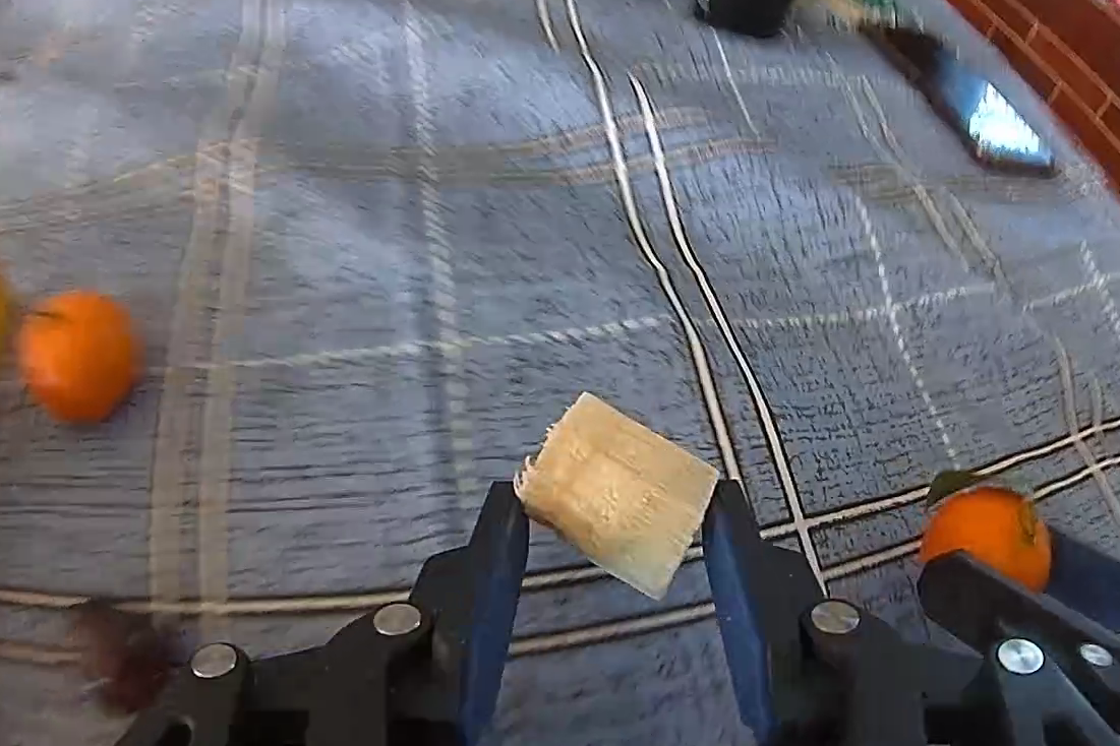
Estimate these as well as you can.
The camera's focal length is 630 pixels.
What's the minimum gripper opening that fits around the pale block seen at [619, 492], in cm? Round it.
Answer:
3 cm
